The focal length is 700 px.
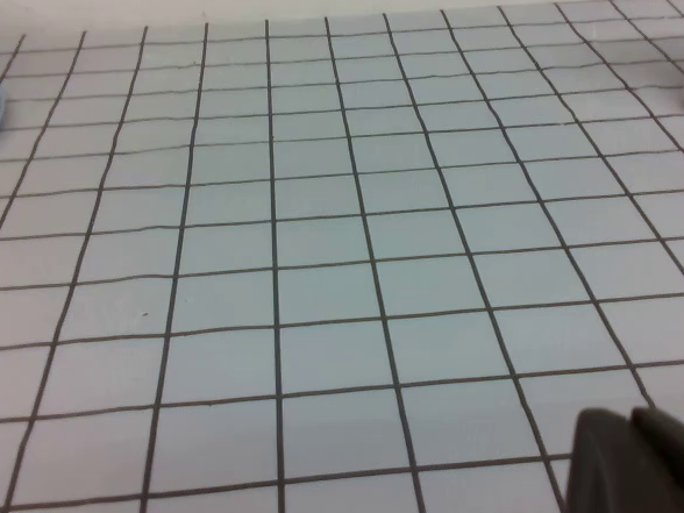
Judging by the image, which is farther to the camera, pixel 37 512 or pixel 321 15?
pixel 321 15

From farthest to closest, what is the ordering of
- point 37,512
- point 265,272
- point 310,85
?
point 310,85, point 265,272, point 37,512

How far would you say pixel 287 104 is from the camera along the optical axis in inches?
17.22

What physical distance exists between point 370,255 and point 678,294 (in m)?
0.137

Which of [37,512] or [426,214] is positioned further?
[426,214]

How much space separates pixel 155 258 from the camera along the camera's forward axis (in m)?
0.328

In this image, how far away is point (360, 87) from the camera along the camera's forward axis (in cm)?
45.3

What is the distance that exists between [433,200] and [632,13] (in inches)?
11.48

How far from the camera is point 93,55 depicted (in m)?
0.485

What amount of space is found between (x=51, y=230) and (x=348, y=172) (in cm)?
15.4

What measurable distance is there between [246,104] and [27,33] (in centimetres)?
19.4

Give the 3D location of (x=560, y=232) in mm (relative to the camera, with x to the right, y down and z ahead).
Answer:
(106, -12, 345)

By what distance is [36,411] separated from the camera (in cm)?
26.3

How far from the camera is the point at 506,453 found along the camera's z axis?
9.91 inches

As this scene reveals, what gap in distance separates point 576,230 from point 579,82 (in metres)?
0.157

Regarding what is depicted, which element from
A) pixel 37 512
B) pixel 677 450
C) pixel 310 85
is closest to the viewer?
pixel 677 450

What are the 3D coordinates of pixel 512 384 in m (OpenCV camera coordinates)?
(0.066, 0.050, 0.275)

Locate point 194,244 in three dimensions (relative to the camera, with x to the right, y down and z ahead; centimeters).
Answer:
(-7.1, -0.6, 33.6)

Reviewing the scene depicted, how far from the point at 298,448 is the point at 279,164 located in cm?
18.3

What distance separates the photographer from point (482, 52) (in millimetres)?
492

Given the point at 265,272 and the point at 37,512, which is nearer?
the point at 37,512

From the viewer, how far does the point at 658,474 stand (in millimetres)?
92

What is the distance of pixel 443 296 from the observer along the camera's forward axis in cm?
31.1
